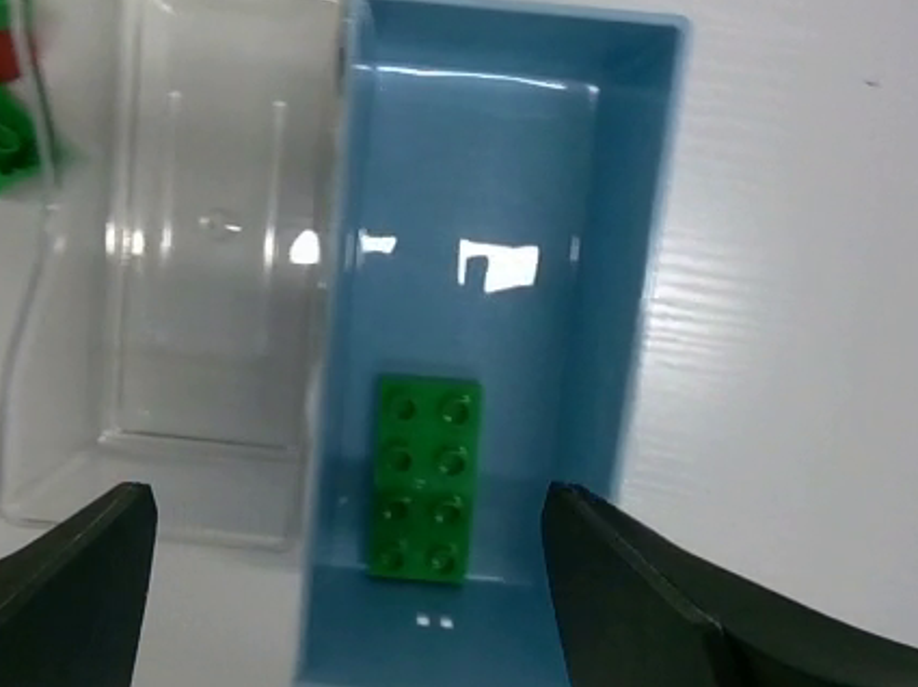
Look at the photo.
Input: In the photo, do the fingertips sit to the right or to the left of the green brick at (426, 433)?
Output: left
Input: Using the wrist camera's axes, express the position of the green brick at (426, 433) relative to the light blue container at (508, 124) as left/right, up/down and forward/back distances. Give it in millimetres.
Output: left 24 / down 92 / forward 5
